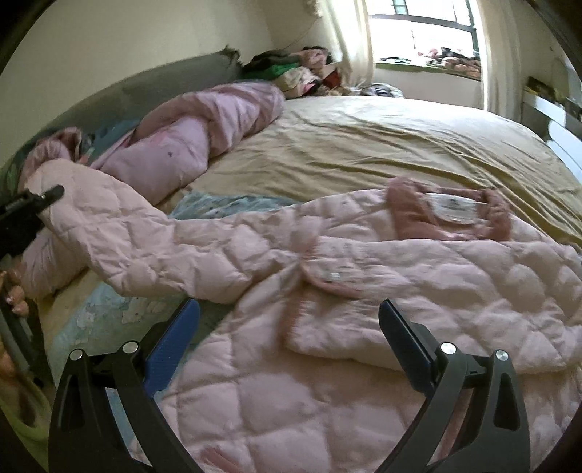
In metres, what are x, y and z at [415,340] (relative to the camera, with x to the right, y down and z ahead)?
(0.051, 0.041, 0.074)

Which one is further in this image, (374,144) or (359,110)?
(359,110)

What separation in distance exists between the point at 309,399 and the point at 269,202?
1.236ft

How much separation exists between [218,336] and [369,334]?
17.1cm

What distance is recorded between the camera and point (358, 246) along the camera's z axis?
0.27 metres

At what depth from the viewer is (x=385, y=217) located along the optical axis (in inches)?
12.28

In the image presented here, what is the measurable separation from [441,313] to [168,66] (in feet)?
6.08

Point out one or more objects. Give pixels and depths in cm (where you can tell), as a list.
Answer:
- rolled pink duvet [204,138]: 67.7 cm
- pink quilted jacket [400,284]: 20.6 cm
- beige sheet [382,145]: 57.5 cm
- window [425,35]
- lifted sleeve [120,233]

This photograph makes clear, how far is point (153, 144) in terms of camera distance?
543mm

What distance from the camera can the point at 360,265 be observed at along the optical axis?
0.806ft

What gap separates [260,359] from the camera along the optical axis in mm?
211

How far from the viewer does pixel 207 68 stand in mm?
1257

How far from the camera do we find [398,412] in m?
0.14

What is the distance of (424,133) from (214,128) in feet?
2.39

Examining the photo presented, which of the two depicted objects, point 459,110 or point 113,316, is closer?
point 113,316

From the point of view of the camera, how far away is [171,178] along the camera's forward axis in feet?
1.97

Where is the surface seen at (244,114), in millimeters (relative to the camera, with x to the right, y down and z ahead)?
(-178, -497, 776)

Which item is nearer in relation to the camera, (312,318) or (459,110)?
(312,318)
